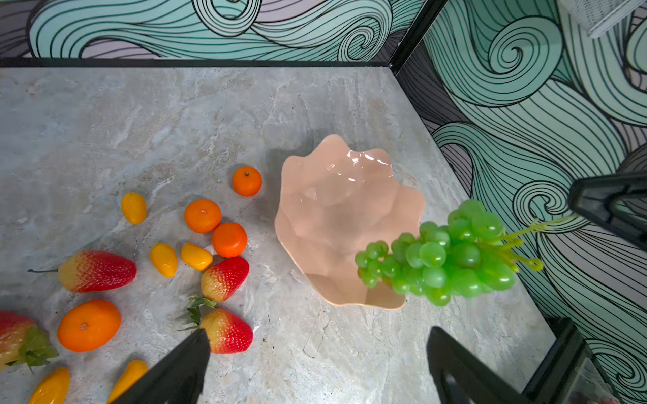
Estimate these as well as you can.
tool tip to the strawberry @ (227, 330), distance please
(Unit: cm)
20.1
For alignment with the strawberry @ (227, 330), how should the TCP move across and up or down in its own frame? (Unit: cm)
left: 10.0; down: 14.0
